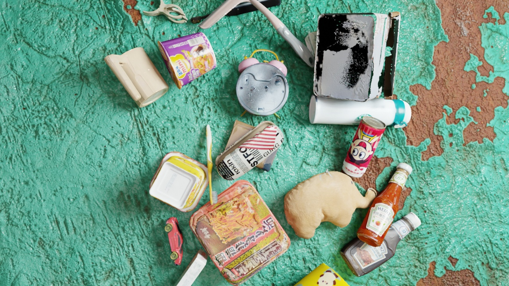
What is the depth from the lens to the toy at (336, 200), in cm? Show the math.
Opposite edges: (286, 220), (375, 189)
True size across the view ~ 21.2 cm
Size in pixels = sqrt((375 - 286)**2 + (220 - 189)**2) = 94 px
Focal length ~ 360 px
Distance = focal length * true size / size in pixels = 360 * 21.2 / 94 = 81.2 cm
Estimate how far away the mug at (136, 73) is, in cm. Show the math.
Opposite edges: (111, 54), (146, 106)
True size across the view ~ 13.3 cm
Size in pixels = sqrt((146 - 111)**2 + (106 - 54)**2) = 63 px
Distance = focal length * true size / size in pixels = 360 * 13.3 / 63 = 76.0 cm
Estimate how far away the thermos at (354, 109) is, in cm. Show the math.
Opposite edges: (309, 109), (411, 114)
True size across the view ~ 23.5 cm
Size in pixels = sqrt((411 - 309)**2 + (114 - 109)**2) = 102 px
Distance = focal length * true size / size in pixels = 360 * 23.5 / 102 = 82.9 cm
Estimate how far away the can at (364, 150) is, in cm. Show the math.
Opposite edges: (376, 118), (349, 175)
True size across the view ~ 14.1 cm
Size in pixels = sqrt((376 - 349)**2 + (175 - 118)**2) = 63 px
Distance = focal length * true size / size in pixels = 360 * 14.1 / 63 = 80.6 cm
